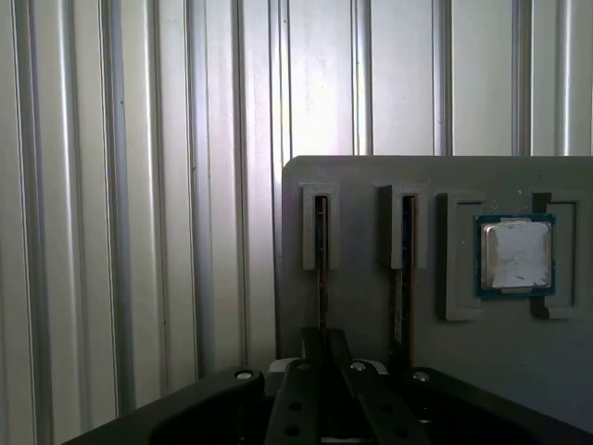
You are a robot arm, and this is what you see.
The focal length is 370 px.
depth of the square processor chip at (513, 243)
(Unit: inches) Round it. About 6 in.
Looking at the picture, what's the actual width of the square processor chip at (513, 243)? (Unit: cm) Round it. About 3 cm.
